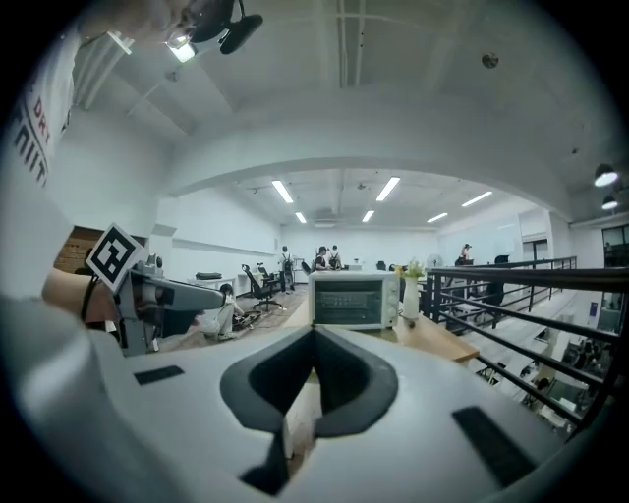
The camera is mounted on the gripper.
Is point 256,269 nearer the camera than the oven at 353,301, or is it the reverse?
The oven at 353,301.

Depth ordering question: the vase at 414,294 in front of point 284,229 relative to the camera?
Yep.

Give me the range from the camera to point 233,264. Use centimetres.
Roughly 363.7 cm.

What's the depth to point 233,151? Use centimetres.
Roughly 149.1 cm.

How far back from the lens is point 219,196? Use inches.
Roughly 117.2 in.

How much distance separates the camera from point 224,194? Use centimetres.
Roughly 311.3 cm.

